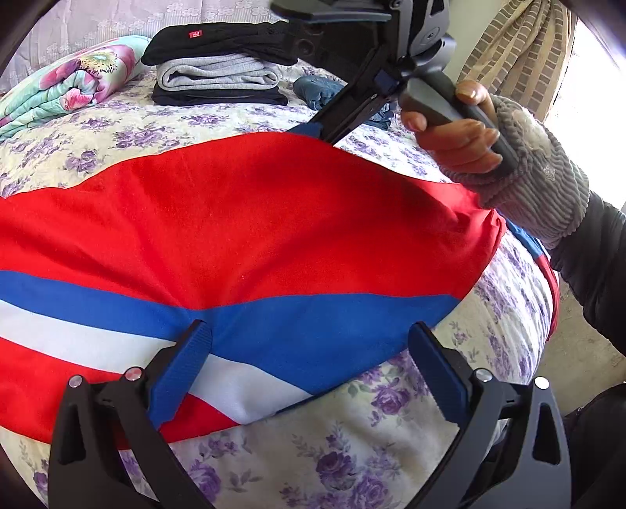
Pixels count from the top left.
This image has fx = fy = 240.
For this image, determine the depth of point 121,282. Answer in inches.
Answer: Approximately 3.7 in.
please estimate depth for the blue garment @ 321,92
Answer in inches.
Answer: Approximately 16.5 in.
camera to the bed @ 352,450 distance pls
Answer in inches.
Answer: Approximately 3.3 in.
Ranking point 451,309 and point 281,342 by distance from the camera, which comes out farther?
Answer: Point 451,309.
